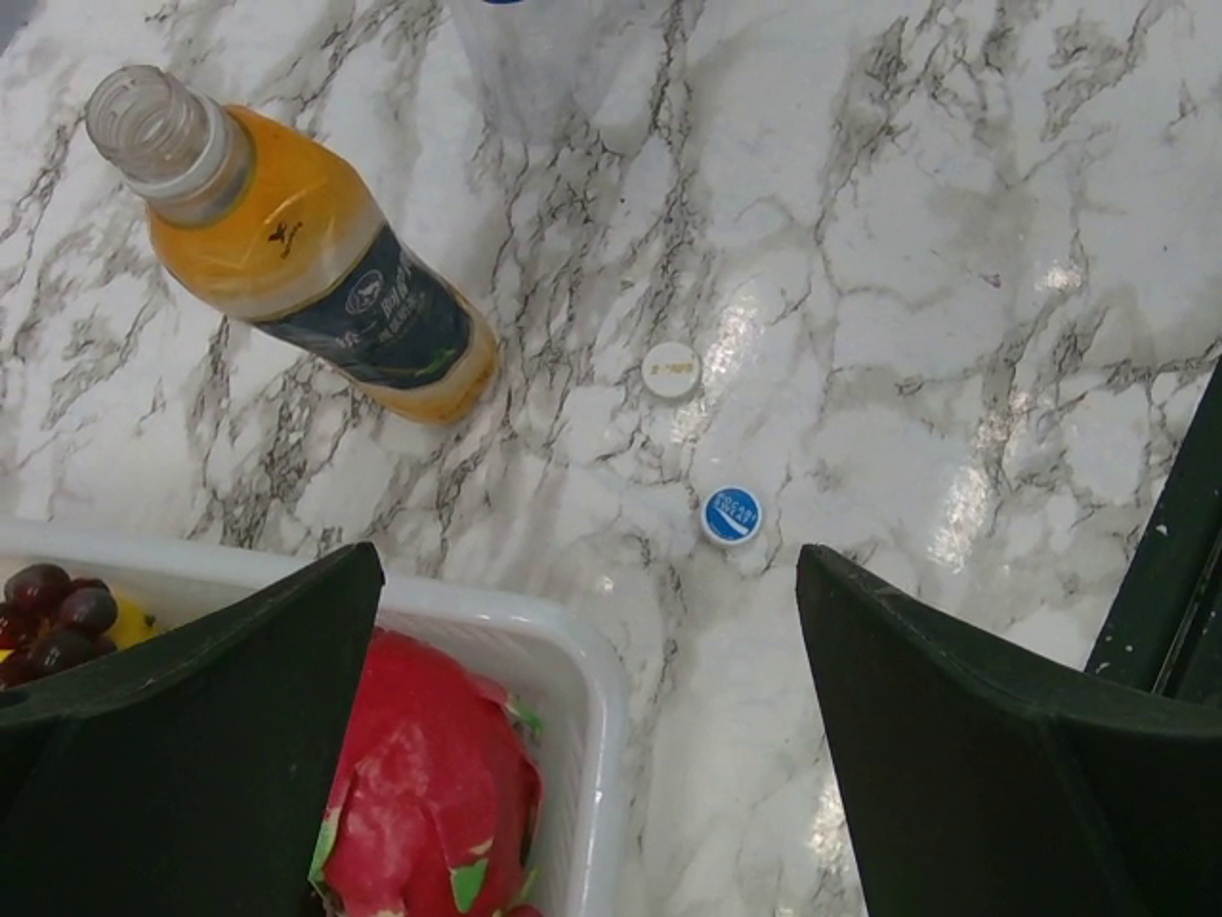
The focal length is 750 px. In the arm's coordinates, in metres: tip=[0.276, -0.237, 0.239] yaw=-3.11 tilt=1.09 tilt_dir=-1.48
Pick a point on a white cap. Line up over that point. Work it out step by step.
White cap: at (673, 363)
Where the gripper would land: (659, 599)
Gap right in the picture ≈ 0.010 m
Gap up in the picture ≈ 0.113 m
Picture right, in the arm's axes = (cos(yaw), sin(yaw)) = (cos(-3.11), sin(-3.11)) = (-1.000, -0.032)
Picture up, in the arm's axes = (-sin(yaw), cos(yaw)) = (0.032, -1.000)
Move = gap right × picture right + gap up × picture up = 0.010 × (-1.000, -0.032) + 0.113 × (0.032, -1.000) = (-0.006, -0.113) m
New position = tip + move = (0.276, -0.237) + (-0.006, -0.113) = (0.270, -0.350) m
Length of the move = √((-0.006)² + (-0.113)²) = 0.113 m
Already lined up (within 0.02 m)? 0.113 ≥ 0.02, so no
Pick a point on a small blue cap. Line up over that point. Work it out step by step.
Small blue cap: at (732, 516)
Where the gripper would land: (659, 599)
Gap right in the picture ≈ 0.036 m
Gap up in the picture ≈ 0.037 m
Picture right, in the arm's axes = (cos(yaw), sin(yaw)) = (cos(-3.11), sin(-3.11)) = (-1.000, -0.032)
Picture up, in the arm's axes = (-sin(yaw), cos(yaw)) = (0.032, -1.000)
Move = gap right × picture right + gap up × picture up = 0.036 × (-1.000, -0.032) + 0.037 × (0.032, -1.000) = (-0.035, -0.038) m
New position = tip + move = (0.276, -0.237) + (-0.035, -0.038) = (0.241, -0.275) m
Length of the move = √((-0.035)² + (-0.038)²) = 0.052 m
Already lined up (within 0.02 m)? 0.052 ≥ 0.02, so no
